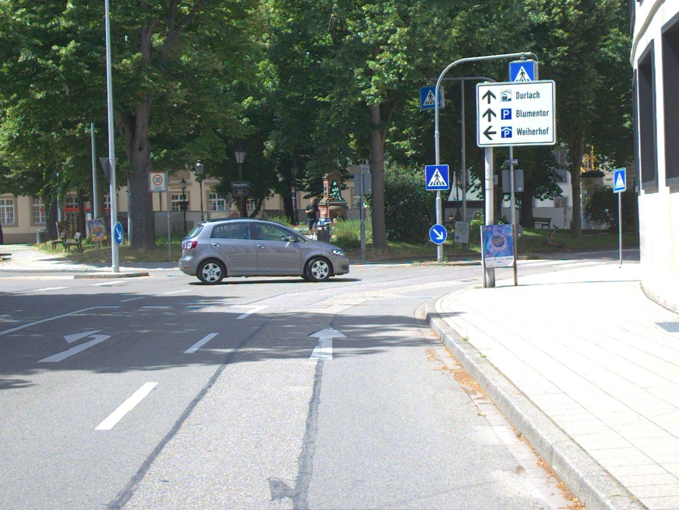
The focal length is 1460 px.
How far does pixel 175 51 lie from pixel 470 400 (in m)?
40.3

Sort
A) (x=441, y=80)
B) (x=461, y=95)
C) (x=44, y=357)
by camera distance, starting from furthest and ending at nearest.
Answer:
1. (x=461, y=95)
2. (x=441, y=80)
3. (x=44, y=357)

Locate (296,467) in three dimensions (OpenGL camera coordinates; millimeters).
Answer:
(-257, -1264, -8750)

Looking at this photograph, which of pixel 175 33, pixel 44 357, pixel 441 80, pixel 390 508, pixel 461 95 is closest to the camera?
pixel 390 508

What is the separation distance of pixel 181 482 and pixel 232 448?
53.1 inches

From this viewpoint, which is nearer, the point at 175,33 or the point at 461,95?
the point at 175,33

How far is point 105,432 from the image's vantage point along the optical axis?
10119mm

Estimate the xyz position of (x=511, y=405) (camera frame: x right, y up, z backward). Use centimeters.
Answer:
(132, -115, -1122)

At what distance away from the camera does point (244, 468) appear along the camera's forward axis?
875 centimetres

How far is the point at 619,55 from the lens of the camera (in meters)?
67.3

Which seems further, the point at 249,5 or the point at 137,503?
the point at 249,5

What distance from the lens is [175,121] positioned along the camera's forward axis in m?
54.8

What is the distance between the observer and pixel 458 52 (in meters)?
48.6

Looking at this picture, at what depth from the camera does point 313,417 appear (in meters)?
10.8

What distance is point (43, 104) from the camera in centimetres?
4960

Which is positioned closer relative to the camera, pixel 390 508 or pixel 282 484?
pixel 390 508

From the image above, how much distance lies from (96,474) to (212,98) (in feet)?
147

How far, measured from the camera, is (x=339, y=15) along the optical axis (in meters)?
51.1

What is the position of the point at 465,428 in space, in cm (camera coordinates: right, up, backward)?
(89, -122, -1029)

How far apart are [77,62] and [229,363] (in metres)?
33.4

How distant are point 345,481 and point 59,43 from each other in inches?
1640

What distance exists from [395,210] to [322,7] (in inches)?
316

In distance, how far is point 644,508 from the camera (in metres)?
6.80
